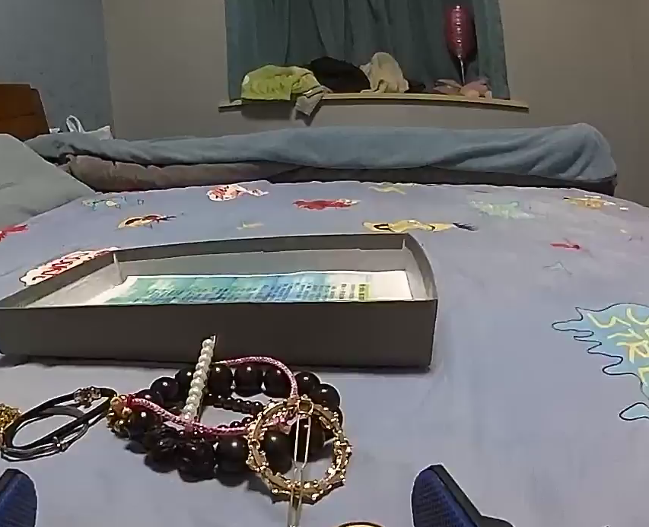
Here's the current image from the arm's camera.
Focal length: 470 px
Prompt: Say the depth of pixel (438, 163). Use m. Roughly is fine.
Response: Somewhere near 1.21 m.

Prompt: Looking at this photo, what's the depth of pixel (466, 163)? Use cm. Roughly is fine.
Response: Its depth is about 119 cm.

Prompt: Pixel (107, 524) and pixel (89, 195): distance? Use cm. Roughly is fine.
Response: The distance is about 132 cm.

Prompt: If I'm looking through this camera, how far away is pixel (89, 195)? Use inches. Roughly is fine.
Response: The depth is 49 in.

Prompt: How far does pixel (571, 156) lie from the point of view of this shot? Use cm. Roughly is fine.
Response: Around 113 cm.

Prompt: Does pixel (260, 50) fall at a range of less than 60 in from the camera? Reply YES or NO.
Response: NO

